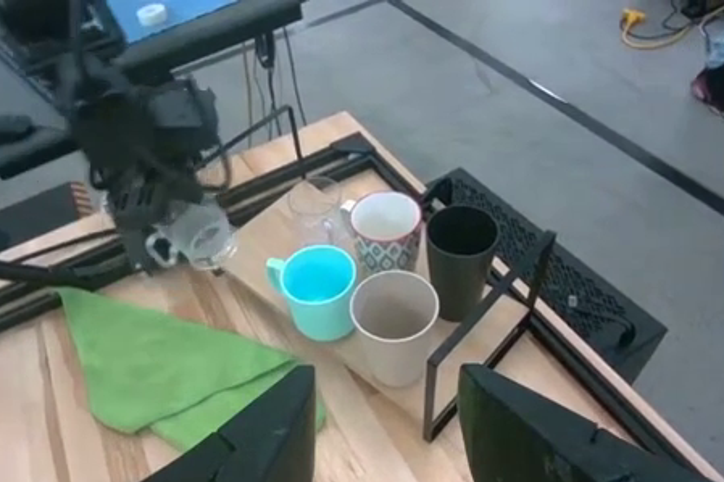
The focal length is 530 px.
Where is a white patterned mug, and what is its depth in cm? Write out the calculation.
Pixel: (384, 215)
Endpoints: (354, 234), (422, 229)
Span in pixels = sqrt((422 - 354)^2 + (234 - 229)^2) = 68 px
True span: about 7.8 cm
Distance = focal length * true span / span in pixels = 530 * 7.8 / 68 = 60.8 cm
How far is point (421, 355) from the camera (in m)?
0.530
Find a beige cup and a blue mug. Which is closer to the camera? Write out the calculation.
Beige cup: at (394, 303), depth: about 55.7 cm
Blue mug: at (312, 276), depth: about 62.4 cm
Depths: 55.7 < 62.4
Closer: beige cup
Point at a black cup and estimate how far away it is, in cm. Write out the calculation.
Pixel: (461, 226)
Endpoints: (429, 264), (490, 264)
Span in pixels = 490 - 429 = 61 px
True span: about 6.4 cm
Distance = focal length * true span / span in pixels = 530 * 6.4 / 61 = 55.6 cm
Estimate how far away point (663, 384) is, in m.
1.474
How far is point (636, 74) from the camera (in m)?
2.434
